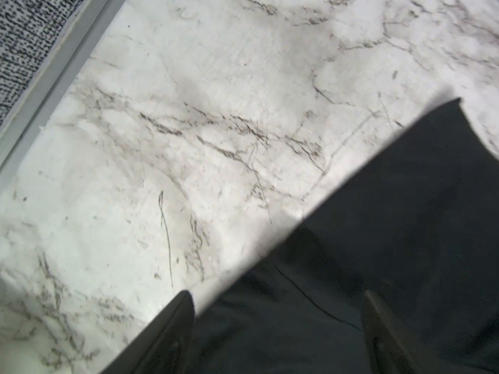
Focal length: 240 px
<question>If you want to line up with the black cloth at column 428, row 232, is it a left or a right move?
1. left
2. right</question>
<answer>2</answer>
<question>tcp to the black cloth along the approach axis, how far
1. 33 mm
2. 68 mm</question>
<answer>2</answer>
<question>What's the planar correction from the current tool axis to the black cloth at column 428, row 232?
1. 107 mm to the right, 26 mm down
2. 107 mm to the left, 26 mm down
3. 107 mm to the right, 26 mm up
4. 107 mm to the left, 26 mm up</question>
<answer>1</answer>
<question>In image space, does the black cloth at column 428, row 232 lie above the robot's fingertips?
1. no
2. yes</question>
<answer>2</answer>
